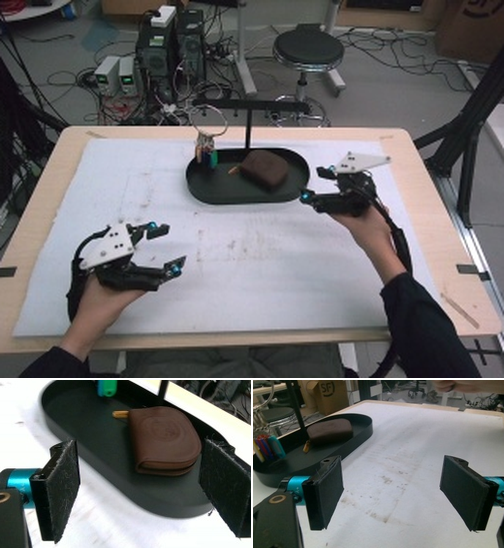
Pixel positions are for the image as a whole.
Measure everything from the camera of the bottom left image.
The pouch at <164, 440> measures 86 mm across.
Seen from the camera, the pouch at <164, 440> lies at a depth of 263 mm.
